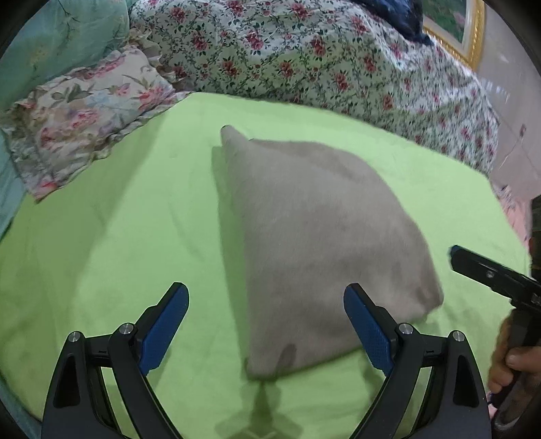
How far is pixel x=371, y=194 from me, looking through this camera?
(a) 0.270 metres
(b) 1.235 metres
(c) 2.639 metres
(d) 0.578 metres
a
How far is the green sheet at x=99, y=236 from me, looking through this camera?
(a) 0.206 metres
(b) 0.334 metres
a
How far is pixel x=147, y=172 from me, looking through this camera?
(a) 0.184 metres
(b) 0.290 metres
b
How far is pixel x=437, y=201 from me, looking through this camera?
(a) 0.804 metres
(b) 0.386 metres
(c) 0.557 metres
b
How far is pixel x=298, y=58 from me, looking through this camera?
(a) 0.772 metres
(b) 0.104 metres
(c) 0.203 metres
(d) 0.396 metres
d
How far is pixel x=289, y=131 from me, looking through this camera?
(a) 0.865 metres
(b) 0.408 metres
(c) 0.192 metres
(d) 1.834 metres
b
Could you estimate how much farther pixel x=431, y=223 is from the camera than pixel x=296, y=352?
(a) 0.896 metres
(b) 0.537 metres
(c) 0.321 metres
(d) 0.193 metres
d
How far does pixel x=298, y=58 sit from the green sheet at x=99, y=236?
(a) 0.767 metres
(b) 1.610 metres
(c) 1.112 metres
(d) 0.530 metres
d
